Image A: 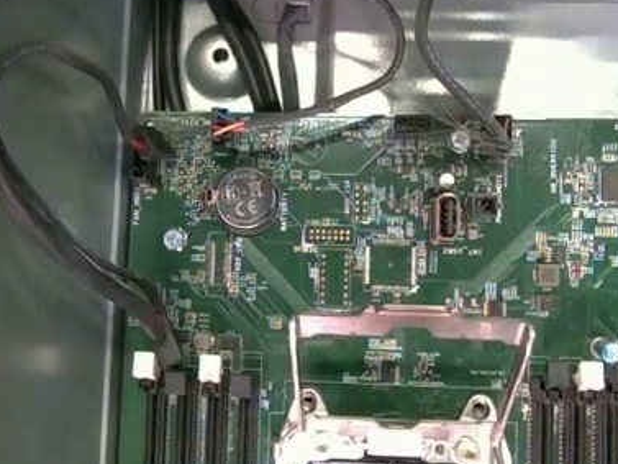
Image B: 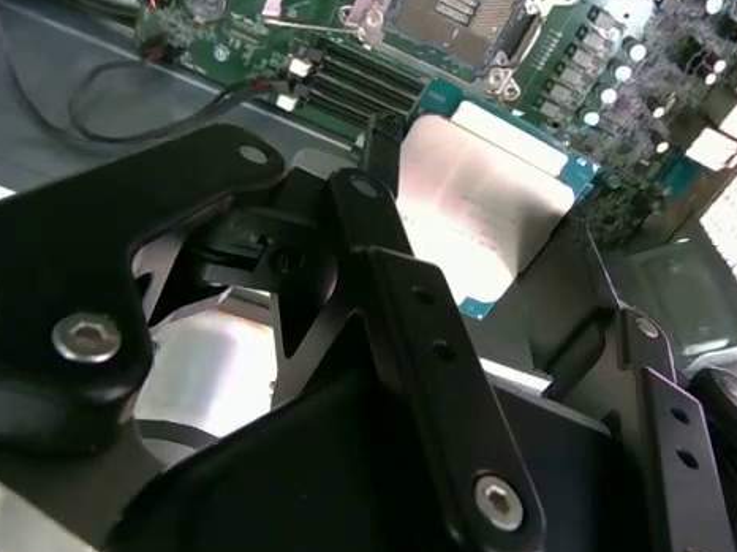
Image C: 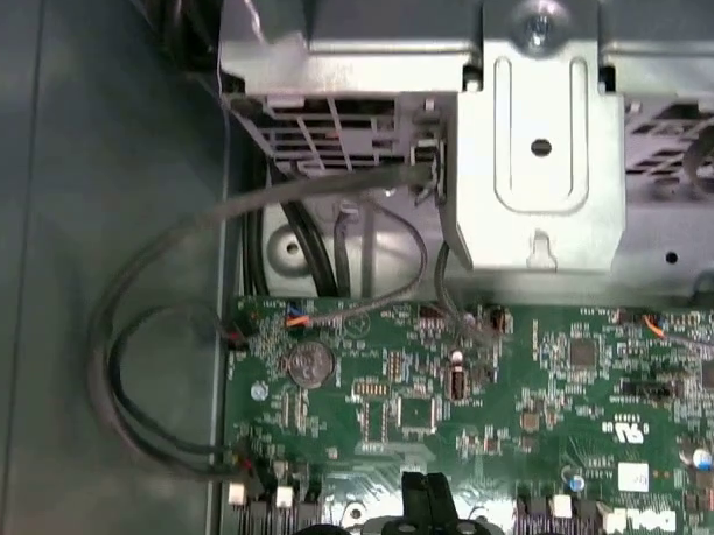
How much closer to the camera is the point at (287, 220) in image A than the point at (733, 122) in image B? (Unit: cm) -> 8.2 cm.
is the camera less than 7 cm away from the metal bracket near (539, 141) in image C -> No.
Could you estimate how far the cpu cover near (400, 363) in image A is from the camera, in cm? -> 21.1 cm.
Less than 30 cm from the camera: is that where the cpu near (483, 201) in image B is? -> Yes.
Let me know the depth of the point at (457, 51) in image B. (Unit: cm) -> 31.1 cm.
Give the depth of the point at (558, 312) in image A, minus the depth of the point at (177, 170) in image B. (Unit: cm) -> 11.6 cm.
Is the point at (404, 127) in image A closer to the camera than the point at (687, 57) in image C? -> No.
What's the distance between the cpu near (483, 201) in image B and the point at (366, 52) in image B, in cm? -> 19.0 cm.
